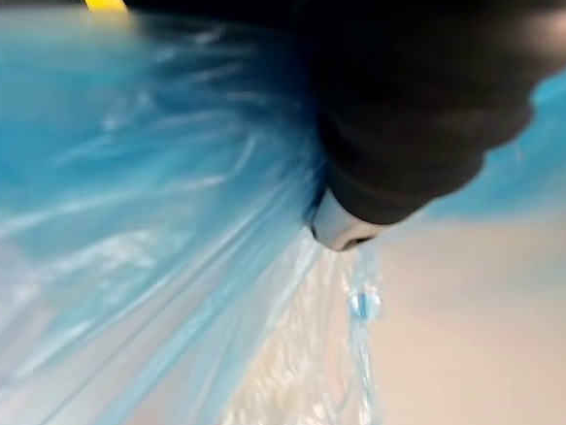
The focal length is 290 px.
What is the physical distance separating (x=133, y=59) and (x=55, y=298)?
9.0 centimetres

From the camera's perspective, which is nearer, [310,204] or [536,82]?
[536,82]

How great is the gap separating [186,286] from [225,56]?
96 millimetres

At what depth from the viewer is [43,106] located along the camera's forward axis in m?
0.092

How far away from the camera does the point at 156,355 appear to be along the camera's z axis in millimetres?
179

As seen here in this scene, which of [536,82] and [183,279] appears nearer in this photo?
[536,82]

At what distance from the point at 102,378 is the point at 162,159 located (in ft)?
0.425

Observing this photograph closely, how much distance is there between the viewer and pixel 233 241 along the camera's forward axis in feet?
0.411

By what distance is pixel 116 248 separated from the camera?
11.3 centimetres

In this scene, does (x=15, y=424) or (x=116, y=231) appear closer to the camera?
(x=116, y=231)

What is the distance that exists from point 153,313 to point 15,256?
60 mm

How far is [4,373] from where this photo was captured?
167 millimetres

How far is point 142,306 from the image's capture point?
0.133 meters

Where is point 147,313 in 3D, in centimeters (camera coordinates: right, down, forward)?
(-6.5, 4.9, 14.2)

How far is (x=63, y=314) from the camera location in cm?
11.3

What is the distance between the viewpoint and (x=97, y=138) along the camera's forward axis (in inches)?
3.94

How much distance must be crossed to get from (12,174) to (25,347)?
0.080 metres

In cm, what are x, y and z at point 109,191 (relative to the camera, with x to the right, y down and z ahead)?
(-6.2, -0.8, 10.7)

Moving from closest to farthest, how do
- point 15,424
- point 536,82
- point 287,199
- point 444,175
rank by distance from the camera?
point 536,82 → point 444,175 → point 287,199 → point 15,424

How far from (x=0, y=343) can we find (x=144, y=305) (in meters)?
0.055

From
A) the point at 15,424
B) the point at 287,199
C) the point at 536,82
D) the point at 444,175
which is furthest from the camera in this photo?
the point at 15,424

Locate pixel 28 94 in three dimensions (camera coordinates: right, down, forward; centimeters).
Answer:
(-7.6, -3.5, 8.9)

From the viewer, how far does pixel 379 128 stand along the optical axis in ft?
0.245
